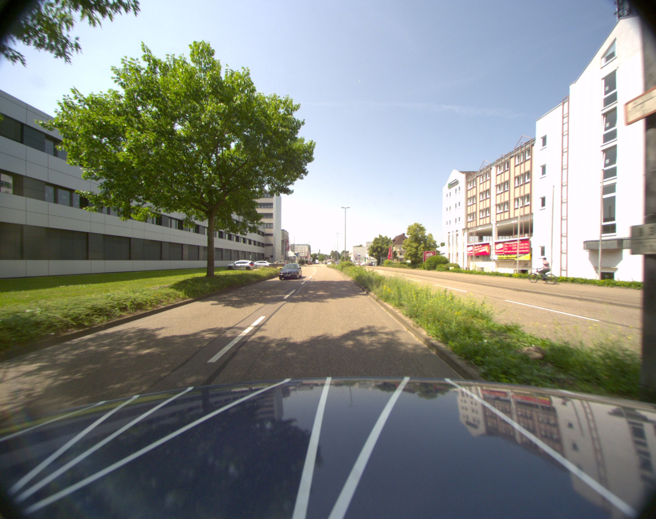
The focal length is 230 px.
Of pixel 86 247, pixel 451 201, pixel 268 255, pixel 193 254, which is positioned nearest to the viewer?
pixel 86 247

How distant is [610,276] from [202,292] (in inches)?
1295

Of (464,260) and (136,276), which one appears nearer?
(136,276)

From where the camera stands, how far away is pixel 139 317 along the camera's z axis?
6.67m

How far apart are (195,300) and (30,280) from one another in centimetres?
1287

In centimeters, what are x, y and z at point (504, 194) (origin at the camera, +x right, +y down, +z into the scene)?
(2515, -968, 3312)

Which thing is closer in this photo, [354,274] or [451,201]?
[354,274]

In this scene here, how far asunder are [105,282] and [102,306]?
10.9 meters

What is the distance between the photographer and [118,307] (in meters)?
6.34

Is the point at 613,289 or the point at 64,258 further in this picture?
the point at 64,258

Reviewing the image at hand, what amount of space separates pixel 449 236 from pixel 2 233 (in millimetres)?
56112

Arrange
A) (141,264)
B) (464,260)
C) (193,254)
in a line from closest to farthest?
1. (141,264)
2. (193,254)
3. (464,260)

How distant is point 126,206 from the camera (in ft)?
41.6

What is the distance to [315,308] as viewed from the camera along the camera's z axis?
8.17 metres

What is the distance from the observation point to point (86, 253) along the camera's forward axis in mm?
18488

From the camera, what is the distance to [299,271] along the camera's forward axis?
68.0 ft

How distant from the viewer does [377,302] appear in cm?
807

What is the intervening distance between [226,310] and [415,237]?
42.1m

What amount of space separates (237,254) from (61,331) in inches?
1833

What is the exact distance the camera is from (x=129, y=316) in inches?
255

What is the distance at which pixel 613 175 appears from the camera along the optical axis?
816 inches

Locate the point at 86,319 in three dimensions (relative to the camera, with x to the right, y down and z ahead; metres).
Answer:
(-5.75, 1.35, 5.46)

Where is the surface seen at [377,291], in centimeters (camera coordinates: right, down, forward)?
(193, 118, 915)
